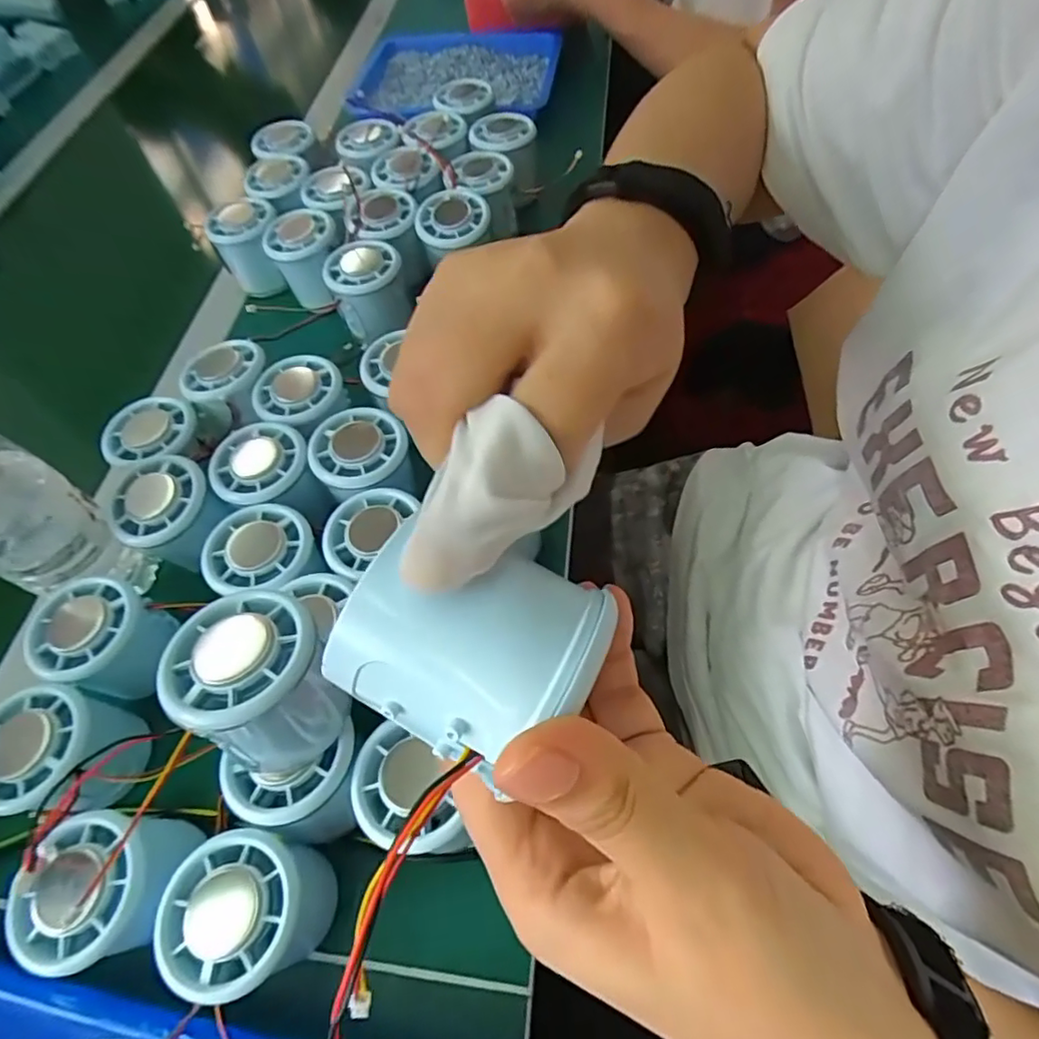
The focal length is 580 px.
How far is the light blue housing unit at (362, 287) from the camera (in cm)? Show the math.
Edge pixels: (349, 242), (392, 332)
Real size: about 7.7 cm
Size in the image = sqrt((392 - 349)^2 + (332 - 242)^2) = 100 px
Depth = focal length * real size / size in the image = 580 * 7.7 / 100 = 44.7 cm
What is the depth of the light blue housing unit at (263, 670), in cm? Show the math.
Edge pixels: (158, 699), (349, 699)
Real size: about 7.8 cm
Size in the image = 349 - 158 = 191 px
Depth = focal length * real size / size in the image = 580 * 7.8 / 191 = 23.7 cm
